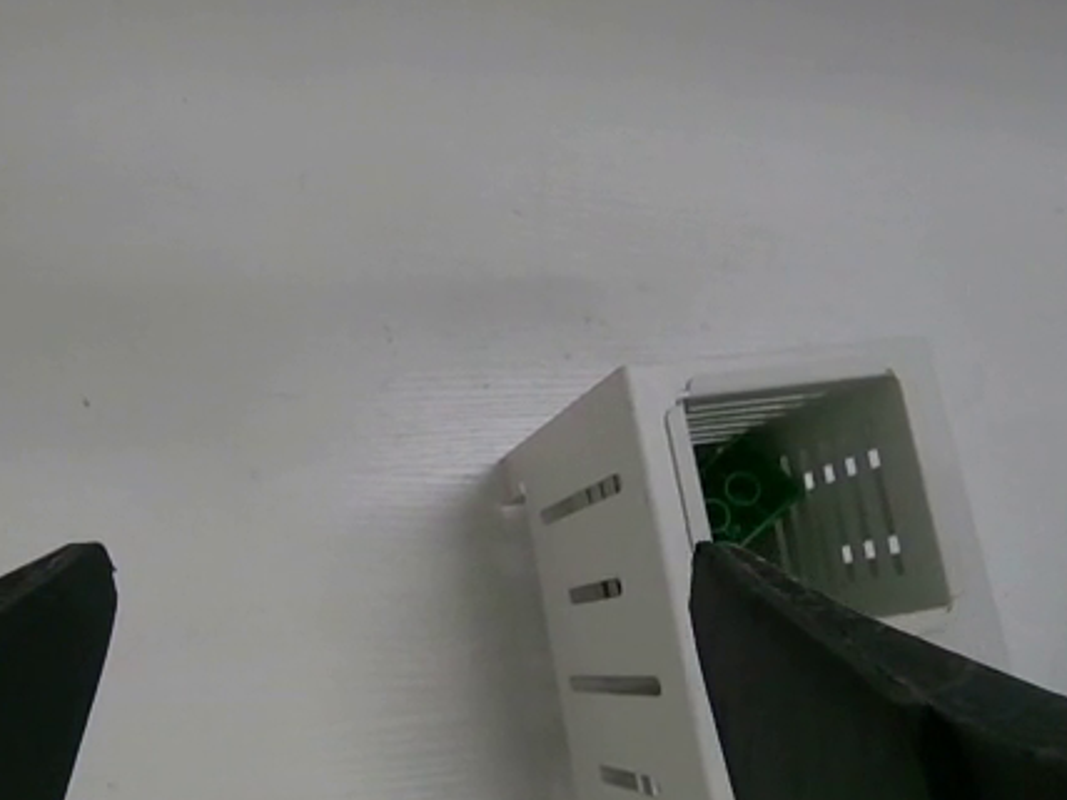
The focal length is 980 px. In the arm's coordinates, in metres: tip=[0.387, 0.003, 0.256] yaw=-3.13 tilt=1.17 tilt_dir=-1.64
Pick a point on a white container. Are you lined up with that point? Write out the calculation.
White container: at (878, 532)
Spot straight below the gripper: (304, 663)
Offset right in the picture ≈ 0.180 m
Offset up in the picture ≈ 0.037 m
Picture right, in the arm's axes = (cos(yaw), sin(yaw)) = (cos(-3.13), sin(-3.13)) = (-1.000, -0.012)
Picture up, in the arm's axes = (-sin(yaw), cos(yaw)) = (0.012, -1.000)
Move = offset right × picture right + offset up × picture up = 0.180 × (-1.000, -0.012) + 0.037 × (0.012, -1.000) = (-0.180, -0.039) m
Goal = tip + move = (0.387, 0.003) + (-0.180, -0.039) = (0.207, -0.036) m
Length of the move = √((-0.180)² + (-0.039)²) = 0.184 m
Lined up (within 0.02 m)? 0.184 ≥ 0.02, so no
